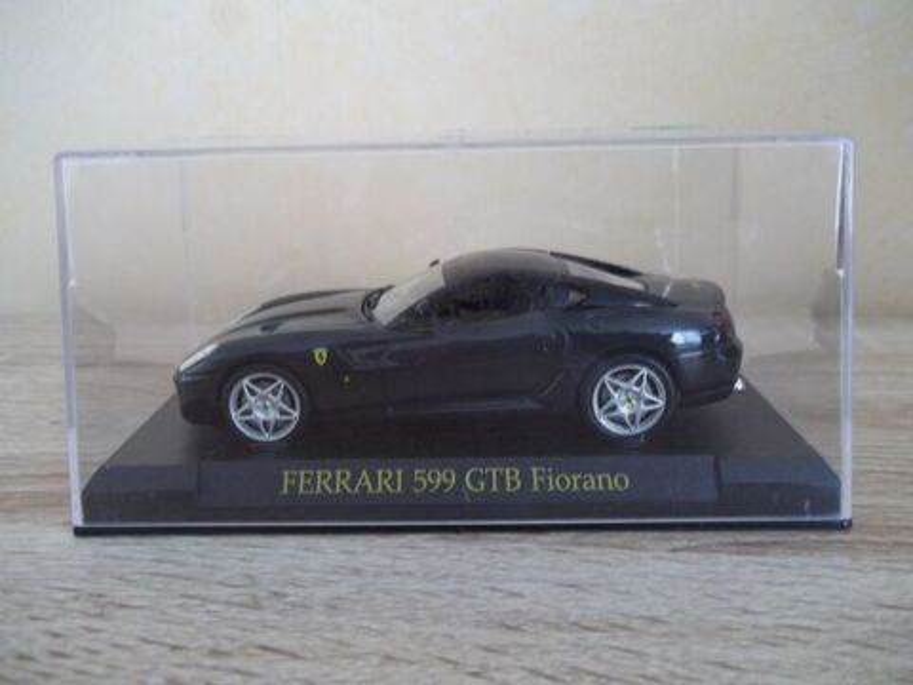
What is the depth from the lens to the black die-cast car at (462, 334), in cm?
16.5
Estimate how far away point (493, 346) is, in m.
0.150
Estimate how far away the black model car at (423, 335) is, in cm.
16.5
